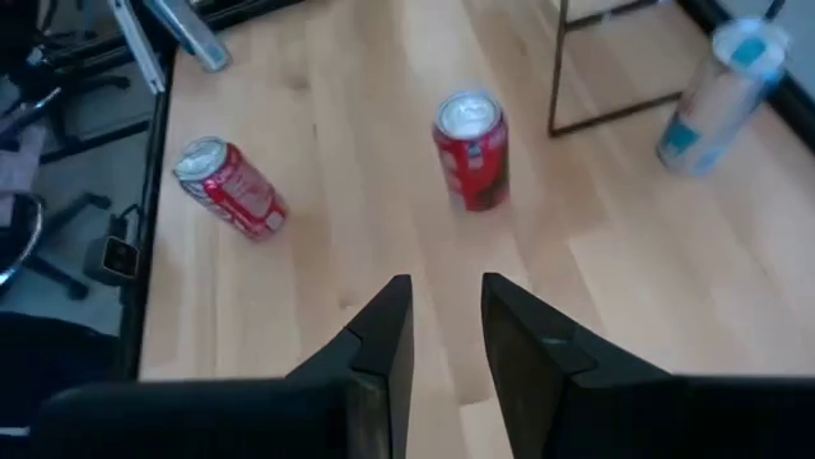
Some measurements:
the silver can @ (740, 74) left-right offset relative to the gripper: 22.7 cm to the right
the silver can @ (740, 74) along-axis offset from the gripper tips: 22.0 cm
